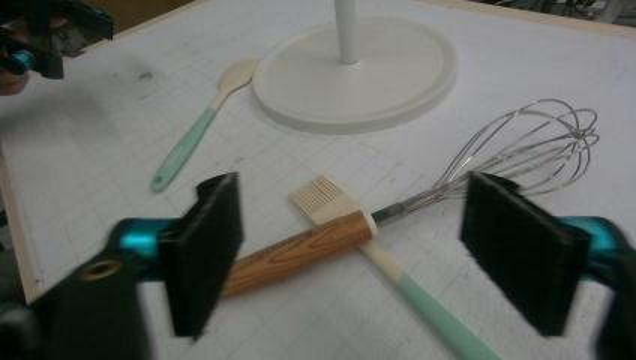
The depth at the pastry brush @ 330,203 is 21.9 cm.
Taking depth into account, the pastry brush @ 330,203 and pixel 335,267 are 4.4 cm apart.
The range from the camera to pixel 174,77 is 40.0 cm.
From the viewpoint of this photo, pixel 371,117 is 26.9 cm away.
Pixel 134,150 lies at roughly 30.8 cm from the camera.
The distance separating pixel 159,152 and pixel 48,110 is roughly 21.2 cm.
